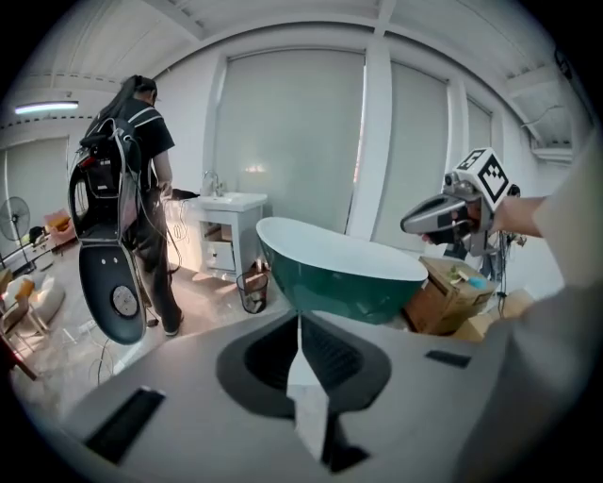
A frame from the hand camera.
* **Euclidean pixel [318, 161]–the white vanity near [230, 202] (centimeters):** 89.6
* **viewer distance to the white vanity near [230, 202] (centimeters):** 92.2
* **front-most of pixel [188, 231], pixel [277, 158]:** pixel [188, 231]
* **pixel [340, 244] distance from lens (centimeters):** 125.4
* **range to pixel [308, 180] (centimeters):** 133.6
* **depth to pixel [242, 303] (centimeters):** 101.1
